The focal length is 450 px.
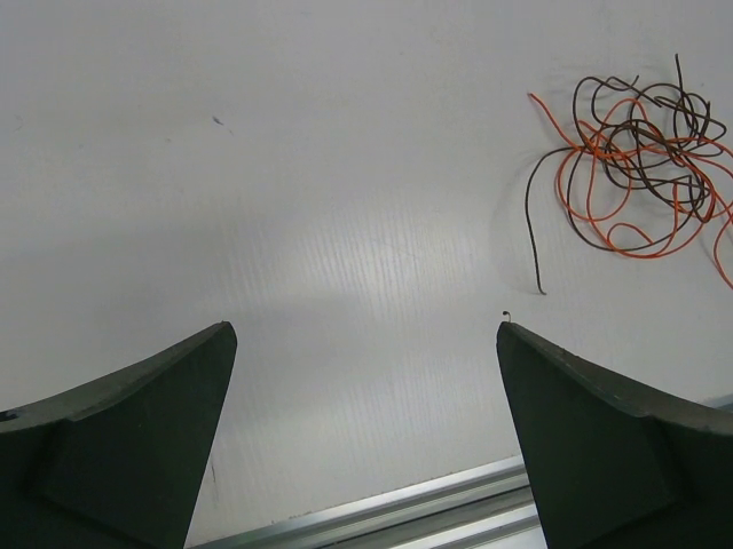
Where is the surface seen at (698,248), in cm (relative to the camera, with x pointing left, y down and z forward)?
(-28.7, -3.3, 35.7)

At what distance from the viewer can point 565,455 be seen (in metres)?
0.097

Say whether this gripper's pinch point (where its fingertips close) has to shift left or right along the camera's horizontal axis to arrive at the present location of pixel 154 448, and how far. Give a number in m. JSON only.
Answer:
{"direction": "left", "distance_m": 0.041}

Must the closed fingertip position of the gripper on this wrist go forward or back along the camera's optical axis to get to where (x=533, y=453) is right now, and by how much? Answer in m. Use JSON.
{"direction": "back", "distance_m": 0.033}

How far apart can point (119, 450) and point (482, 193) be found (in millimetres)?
295

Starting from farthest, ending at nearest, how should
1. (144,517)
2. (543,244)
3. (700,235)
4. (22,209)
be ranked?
(700,235) > (543,244) > (22,209) > (144,517)

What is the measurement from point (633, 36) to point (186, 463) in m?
0.424

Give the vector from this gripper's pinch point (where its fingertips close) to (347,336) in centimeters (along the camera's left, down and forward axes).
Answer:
(0.2, 1.7, 16.3)

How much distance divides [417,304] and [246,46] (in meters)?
0.209

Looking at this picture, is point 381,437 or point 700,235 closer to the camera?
point 381,437

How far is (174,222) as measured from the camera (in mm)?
291

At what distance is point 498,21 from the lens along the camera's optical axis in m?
0.322

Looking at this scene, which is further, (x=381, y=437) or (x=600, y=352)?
(x=600, y=352)

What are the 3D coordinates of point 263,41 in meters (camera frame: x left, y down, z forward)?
(0.058, -0.165, 0.296)

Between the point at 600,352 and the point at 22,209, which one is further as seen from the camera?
the point at 600,352

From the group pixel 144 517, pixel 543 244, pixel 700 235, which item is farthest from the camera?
pixel 700 235

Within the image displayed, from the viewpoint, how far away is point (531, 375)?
116 millimetres

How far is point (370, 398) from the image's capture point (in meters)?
0.317

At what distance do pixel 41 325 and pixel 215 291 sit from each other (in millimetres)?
106

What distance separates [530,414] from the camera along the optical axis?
118 mm

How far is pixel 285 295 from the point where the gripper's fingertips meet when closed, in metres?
0.161

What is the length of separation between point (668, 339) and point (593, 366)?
32.8cm

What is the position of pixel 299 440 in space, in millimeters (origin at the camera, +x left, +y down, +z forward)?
(37, 106, 311)

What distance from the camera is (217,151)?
29.4 cm

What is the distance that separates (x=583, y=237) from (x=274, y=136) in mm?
243

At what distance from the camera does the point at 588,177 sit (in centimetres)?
33.8

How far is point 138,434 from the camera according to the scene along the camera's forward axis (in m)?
0.090
